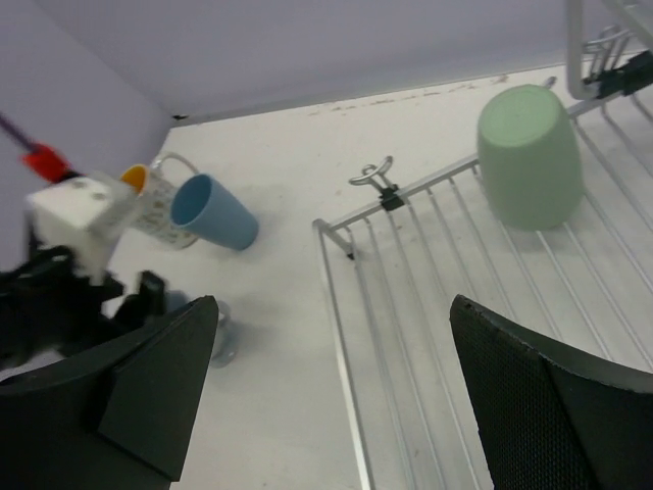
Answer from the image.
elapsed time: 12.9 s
Which of the dish rack seen at (429,276) and the pale green cup seen at (531,153) is at the front, depth-wise? Format: JSON
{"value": "pale green cup"}

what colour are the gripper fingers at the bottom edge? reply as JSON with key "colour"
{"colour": "black"}

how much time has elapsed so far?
12.9 s

Roughly how far is the dish rack seen at (429,276) from the pale green cup seen at (531,153) in the actual scene, in millimetres? Roughly is fine. Format: JSON
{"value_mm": 184}

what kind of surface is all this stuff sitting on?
a white tabletop

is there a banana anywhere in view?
No, there's no banana in view.

